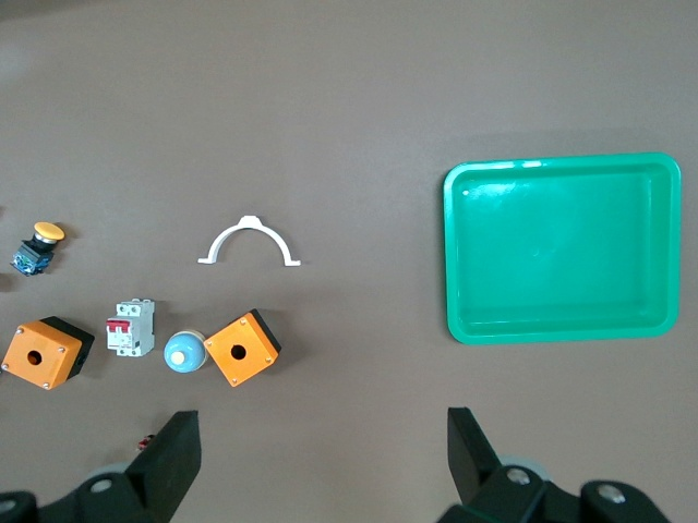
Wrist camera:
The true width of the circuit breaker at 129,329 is sixty-five millimetres.
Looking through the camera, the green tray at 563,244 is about six hundred twenty-seven millimetres away.
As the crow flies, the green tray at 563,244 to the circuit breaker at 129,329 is six hundred forty millimetres.
